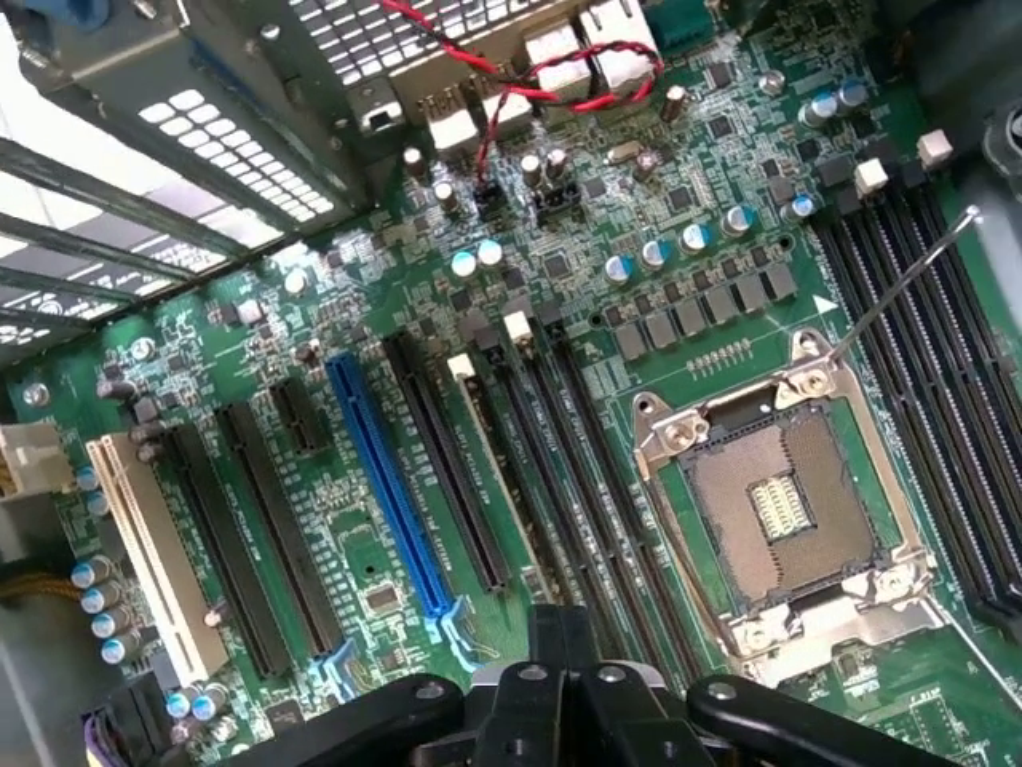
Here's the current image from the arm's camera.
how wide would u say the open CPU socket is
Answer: 77 mm
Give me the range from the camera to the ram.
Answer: 206 mm
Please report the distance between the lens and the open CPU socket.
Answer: 205 mm
